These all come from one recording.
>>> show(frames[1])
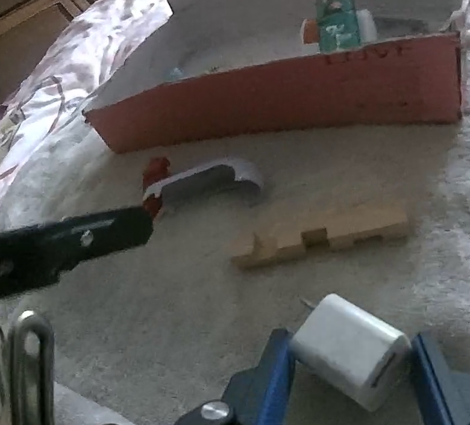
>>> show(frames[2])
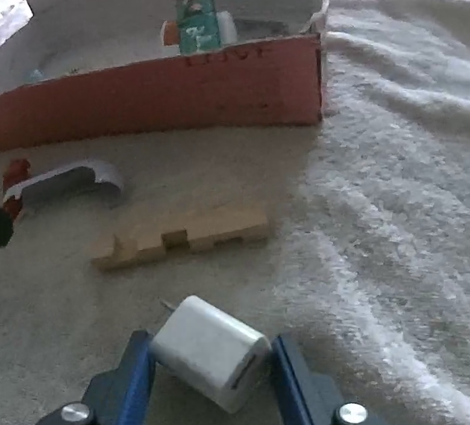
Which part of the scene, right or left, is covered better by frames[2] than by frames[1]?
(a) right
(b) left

(a)

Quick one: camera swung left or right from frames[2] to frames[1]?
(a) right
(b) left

(b)

